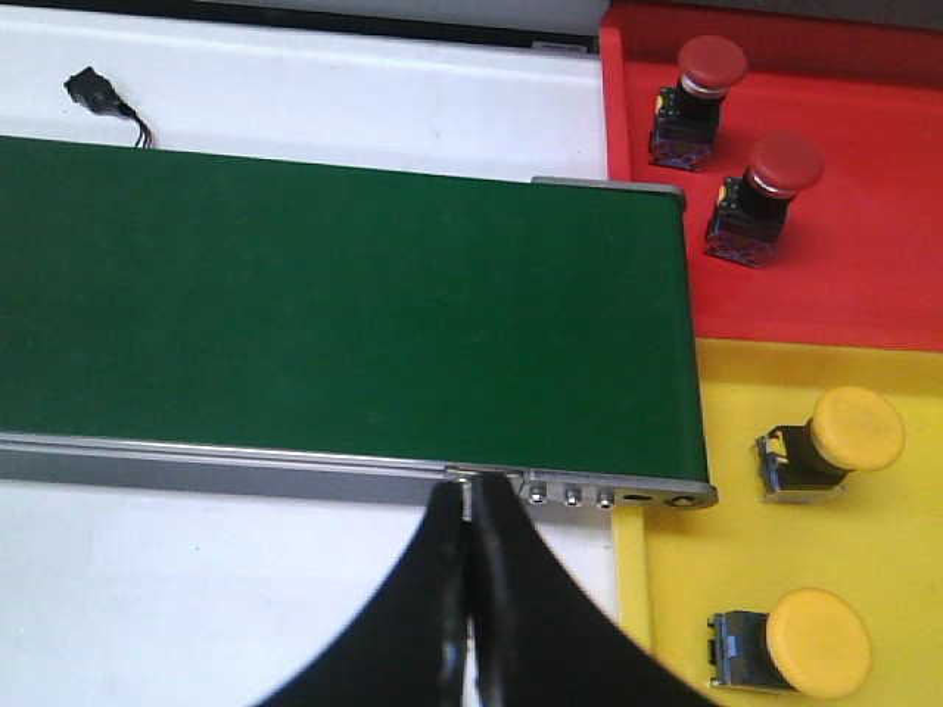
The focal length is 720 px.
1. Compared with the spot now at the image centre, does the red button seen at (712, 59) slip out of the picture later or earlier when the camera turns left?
earlier
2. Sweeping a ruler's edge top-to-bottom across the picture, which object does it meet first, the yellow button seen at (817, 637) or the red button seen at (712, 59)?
the red button
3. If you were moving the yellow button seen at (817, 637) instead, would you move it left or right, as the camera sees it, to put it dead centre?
left
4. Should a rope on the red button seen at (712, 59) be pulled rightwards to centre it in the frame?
no
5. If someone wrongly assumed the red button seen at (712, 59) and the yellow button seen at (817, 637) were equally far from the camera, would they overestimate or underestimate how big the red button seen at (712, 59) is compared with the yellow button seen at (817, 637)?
underestimate
